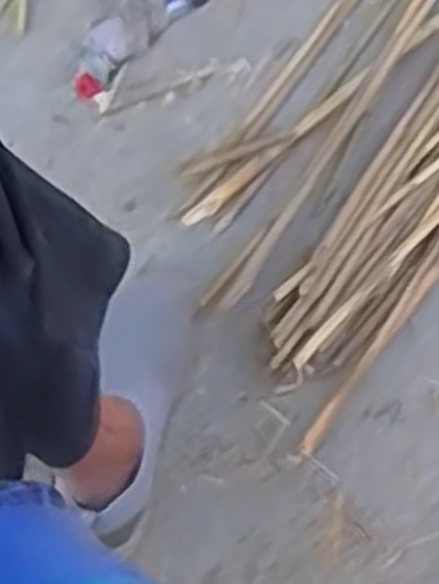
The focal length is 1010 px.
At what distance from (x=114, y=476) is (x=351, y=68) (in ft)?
1.532

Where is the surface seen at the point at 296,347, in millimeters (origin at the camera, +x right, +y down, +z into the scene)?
(68, 49, 885)

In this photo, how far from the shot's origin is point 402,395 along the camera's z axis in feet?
3.031

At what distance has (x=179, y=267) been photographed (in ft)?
3.131

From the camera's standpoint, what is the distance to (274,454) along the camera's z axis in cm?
91.0

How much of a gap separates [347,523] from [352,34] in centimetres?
48.0

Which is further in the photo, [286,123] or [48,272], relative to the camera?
[286,123]

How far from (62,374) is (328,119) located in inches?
17.67

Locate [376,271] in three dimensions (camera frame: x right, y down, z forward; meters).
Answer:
(0.141, -0.018, 0.905)

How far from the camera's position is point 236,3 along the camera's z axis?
103.3 cm

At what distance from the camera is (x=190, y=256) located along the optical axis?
0.958 meters

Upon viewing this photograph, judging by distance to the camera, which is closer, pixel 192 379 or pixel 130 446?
pixel 130 446

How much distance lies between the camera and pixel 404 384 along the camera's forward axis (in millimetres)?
926

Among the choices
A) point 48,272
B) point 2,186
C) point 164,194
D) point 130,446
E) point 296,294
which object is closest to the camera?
point 2,186

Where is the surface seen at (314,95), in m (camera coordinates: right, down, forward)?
(0.092, -0.189, 0.997)

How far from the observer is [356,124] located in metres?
0.956

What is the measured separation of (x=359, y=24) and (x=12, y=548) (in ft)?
2.721

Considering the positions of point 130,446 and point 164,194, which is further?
point 164,194

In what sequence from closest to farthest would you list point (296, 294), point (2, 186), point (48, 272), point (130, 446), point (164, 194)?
1. point (2, 186)
2. point (48, 272)
3. point (130, 446)
4. point (296, 294)
5. point (164, 194)

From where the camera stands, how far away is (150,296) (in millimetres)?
940

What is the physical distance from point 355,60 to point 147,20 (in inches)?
8.10

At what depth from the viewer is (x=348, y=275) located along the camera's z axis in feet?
2.923

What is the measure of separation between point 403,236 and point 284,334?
143mm
